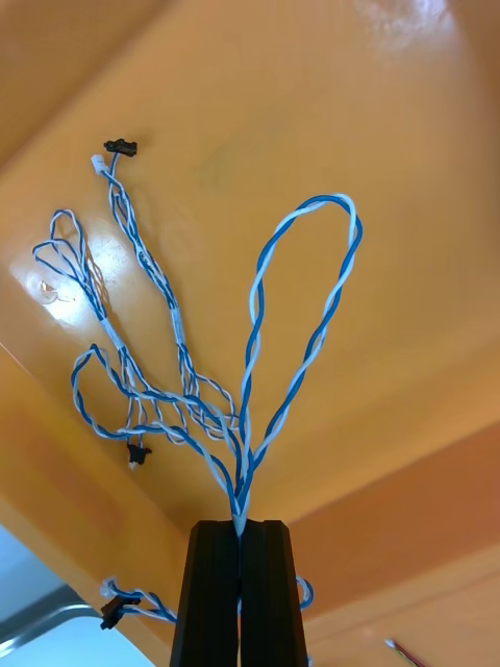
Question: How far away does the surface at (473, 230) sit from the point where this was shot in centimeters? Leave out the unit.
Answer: 19.5

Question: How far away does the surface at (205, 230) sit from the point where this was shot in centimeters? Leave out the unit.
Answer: 20.7

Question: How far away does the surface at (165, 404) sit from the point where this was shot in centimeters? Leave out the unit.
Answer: 24.5

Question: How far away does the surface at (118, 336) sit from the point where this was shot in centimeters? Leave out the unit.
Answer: 23.0

